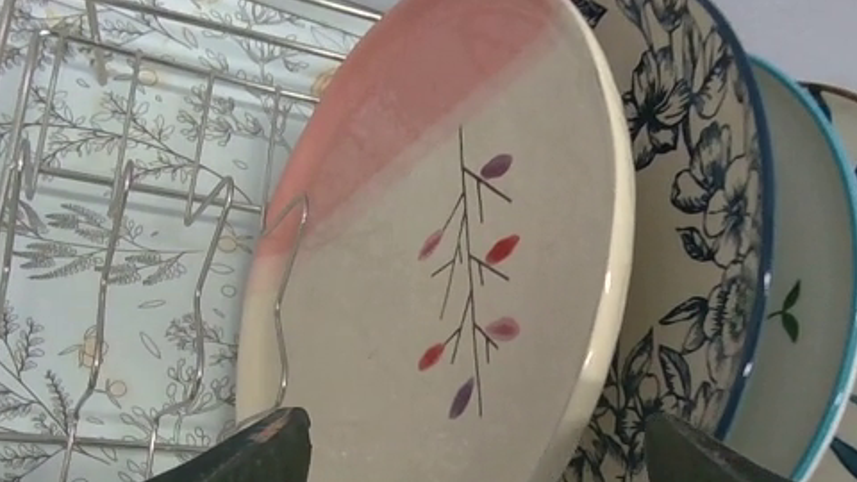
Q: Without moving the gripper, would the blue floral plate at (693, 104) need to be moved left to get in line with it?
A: Yes
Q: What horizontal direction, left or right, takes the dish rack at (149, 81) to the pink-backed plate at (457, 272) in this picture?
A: Right
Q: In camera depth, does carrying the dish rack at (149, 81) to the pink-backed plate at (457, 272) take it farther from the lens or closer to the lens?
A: Closer
